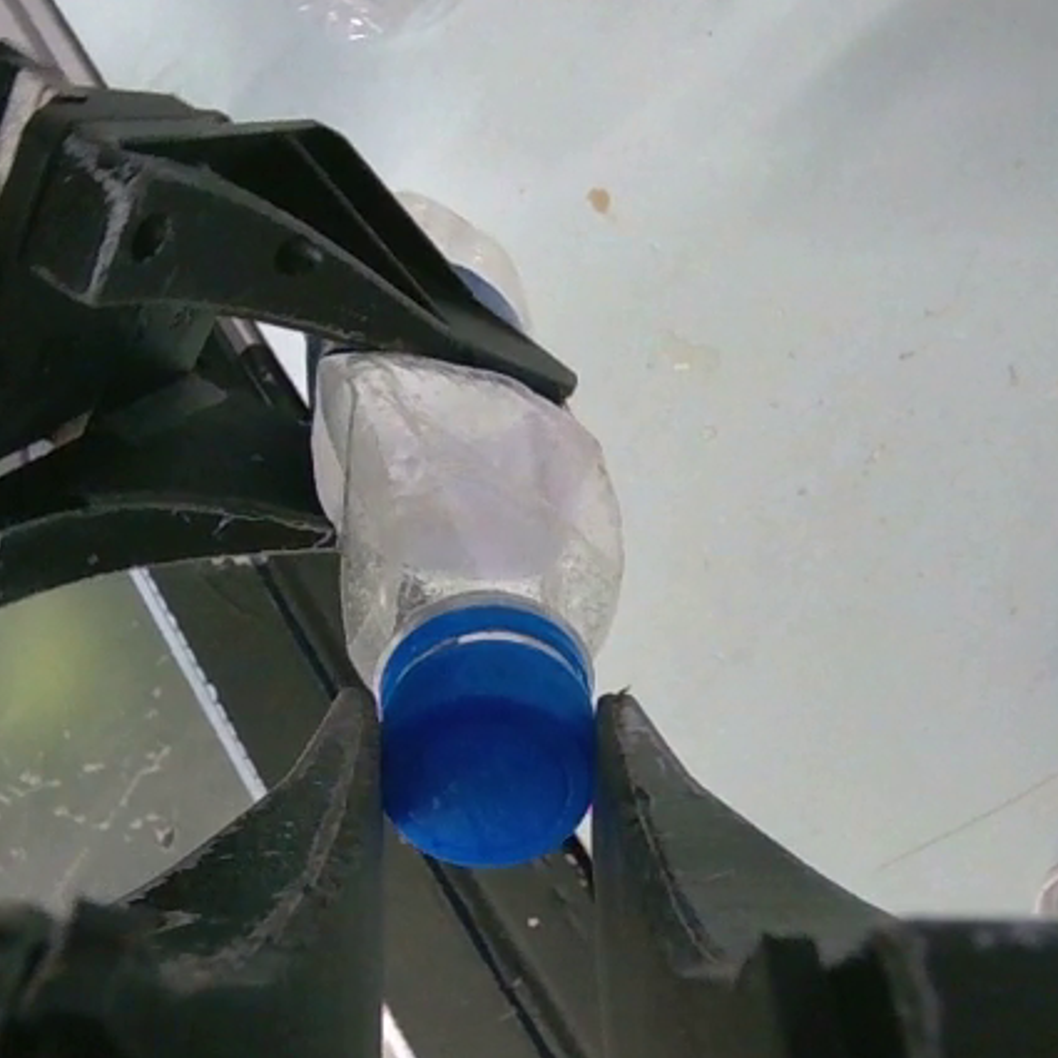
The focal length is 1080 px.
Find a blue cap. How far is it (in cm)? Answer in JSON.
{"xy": [489, 700], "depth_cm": 13.6}
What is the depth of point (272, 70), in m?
0.521
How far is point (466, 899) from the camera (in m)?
0.476
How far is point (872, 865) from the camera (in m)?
0.404
